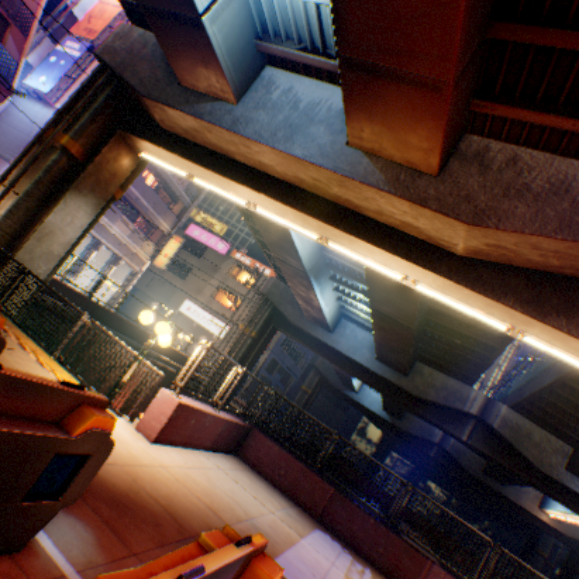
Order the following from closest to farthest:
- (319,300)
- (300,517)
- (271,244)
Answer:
(300,517), (271,244), (319,300)

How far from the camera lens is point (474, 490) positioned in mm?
64579

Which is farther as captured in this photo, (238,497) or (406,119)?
(238,497)

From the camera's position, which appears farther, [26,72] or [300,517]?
[26,72]

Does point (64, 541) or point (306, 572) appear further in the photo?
point (306, 572)

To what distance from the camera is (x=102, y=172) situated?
46.3ft

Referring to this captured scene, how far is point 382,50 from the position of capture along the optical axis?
7.36 meters

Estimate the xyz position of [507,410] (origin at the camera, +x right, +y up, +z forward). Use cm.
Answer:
(1249, -685, 2804)

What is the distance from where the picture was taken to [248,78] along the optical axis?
11.3m

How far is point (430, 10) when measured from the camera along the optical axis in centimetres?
629

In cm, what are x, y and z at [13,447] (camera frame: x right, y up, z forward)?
(-181, -102, 289)

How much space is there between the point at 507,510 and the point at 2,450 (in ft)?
238

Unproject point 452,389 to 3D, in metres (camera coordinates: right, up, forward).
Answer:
(9.76, -5.91, 28.98)

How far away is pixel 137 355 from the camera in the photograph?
8.92 m

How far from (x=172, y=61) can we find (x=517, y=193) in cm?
889

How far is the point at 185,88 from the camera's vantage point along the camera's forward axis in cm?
1203

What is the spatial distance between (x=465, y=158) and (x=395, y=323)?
481 inches

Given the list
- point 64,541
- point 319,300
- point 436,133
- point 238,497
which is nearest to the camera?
point 64,541

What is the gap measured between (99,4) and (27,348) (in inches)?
1130

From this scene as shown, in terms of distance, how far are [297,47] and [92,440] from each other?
10.1 meters

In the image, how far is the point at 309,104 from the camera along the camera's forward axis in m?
10.9

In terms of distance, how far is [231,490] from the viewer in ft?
31.2

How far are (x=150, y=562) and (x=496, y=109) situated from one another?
9492mm
